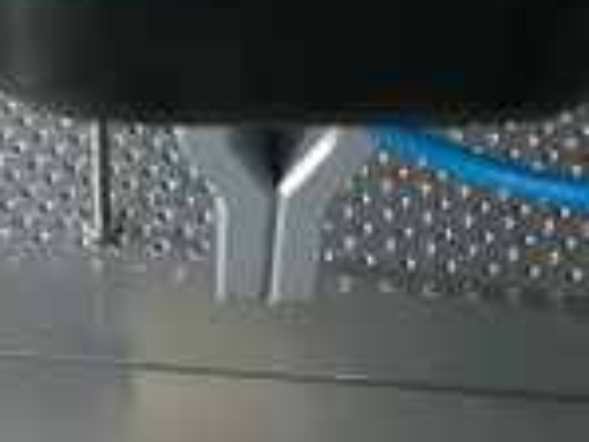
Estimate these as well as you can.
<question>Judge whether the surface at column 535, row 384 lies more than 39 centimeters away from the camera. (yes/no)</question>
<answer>Yes.</answer>
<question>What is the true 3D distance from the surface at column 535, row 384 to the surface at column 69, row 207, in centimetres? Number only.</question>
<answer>23.8</answer>
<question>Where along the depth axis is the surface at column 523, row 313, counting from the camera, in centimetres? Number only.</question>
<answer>58.2</answer>
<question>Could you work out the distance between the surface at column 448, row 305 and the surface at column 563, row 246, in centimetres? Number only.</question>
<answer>7.4</answer>
